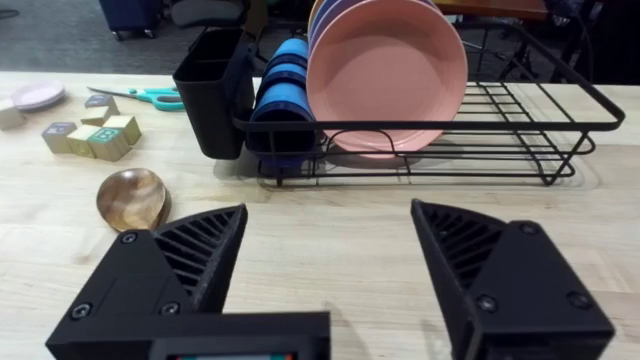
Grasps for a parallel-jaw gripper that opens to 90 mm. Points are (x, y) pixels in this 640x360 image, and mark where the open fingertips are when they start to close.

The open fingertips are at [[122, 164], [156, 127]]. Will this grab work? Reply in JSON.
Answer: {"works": false, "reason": "misses"}

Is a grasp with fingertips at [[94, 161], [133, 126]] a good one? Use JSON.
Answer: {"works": true}

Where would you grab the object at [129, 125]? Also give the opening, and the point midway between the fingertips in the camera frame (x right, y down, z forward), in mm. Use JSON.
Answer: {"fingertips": [[81, 158], [145, 129]], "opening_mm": 88, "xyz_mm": [-280, -42, 490]}

